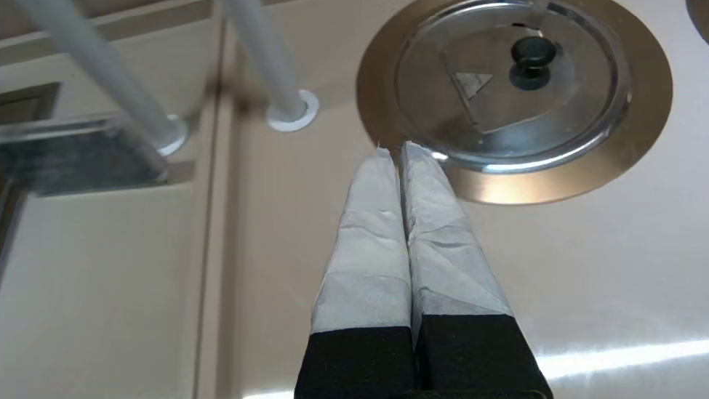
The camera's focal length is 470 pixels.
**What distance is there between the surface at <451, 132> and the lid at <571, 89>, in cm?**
~12.2 centimeters

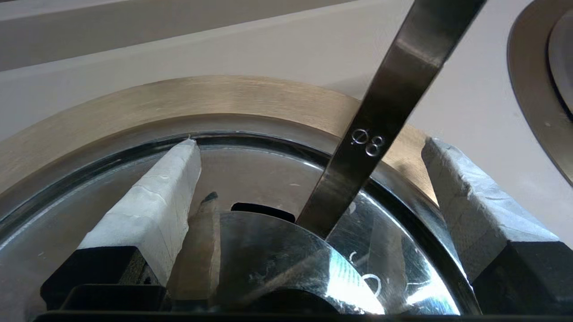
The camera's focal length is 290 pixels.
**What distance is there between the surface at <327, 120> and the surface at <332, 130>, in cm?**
~0.7 centimeters

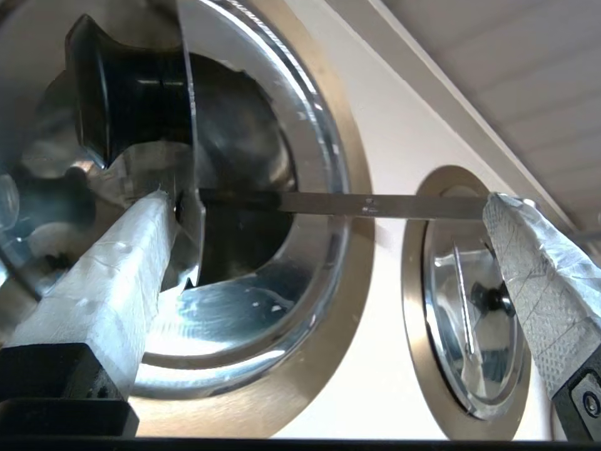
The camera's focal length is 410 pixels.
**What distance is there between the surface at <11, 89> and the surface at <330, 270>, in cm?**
~20.4 centimeters

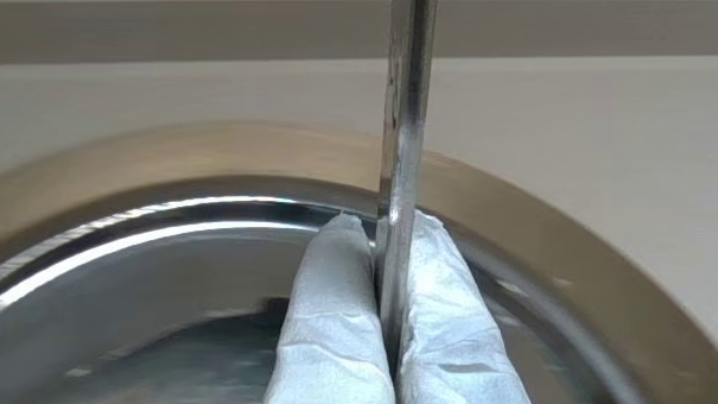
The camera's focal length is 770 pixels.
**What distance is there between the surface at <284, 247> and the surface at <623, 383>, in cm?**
~11.1 centimeters

